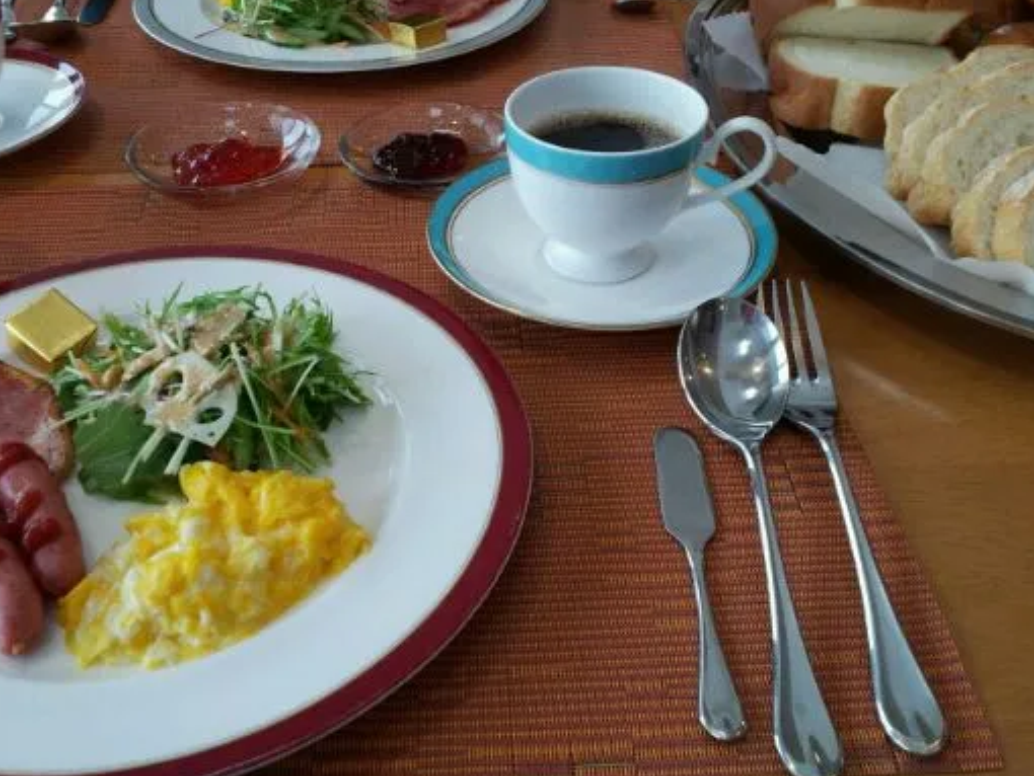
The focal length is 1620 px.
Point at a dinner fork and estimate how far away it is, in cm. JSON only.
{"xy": [876, 608], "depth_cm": 48.1}
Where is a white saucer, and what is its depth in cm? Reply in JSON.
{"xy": [645, 300], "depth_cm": 59.5}
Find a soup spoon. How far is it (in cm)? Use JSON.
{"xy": [743, 418], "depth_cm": 54.5}
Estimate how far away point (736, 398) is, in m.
0.55
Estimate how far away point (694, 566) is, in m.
0.50
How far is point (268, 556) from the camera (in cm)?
48.1
